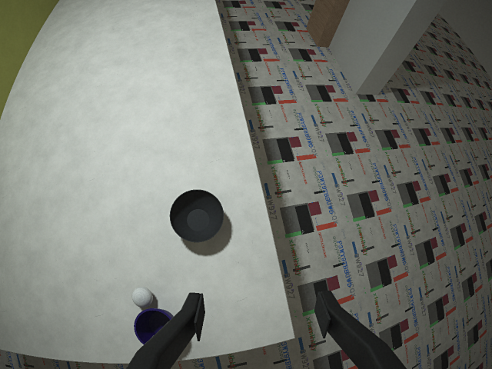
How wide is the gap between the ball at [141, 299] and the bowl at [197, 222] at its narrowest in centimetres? around 12.6 centimetres
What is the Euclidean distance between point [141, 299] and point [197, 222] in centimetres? around 19.7 centimetres
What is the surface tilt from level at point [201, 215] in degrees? around 0°
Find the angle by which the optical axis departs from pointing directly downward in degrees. around 22°
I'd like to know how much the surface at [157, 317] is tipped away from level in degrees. around 1°
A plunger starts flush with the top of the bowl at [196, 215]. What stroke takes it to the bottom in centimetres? around 4.2 centimetres
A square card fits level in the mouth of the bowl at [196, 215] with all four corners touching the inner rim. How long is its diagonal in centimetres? around 10.5 centimetres
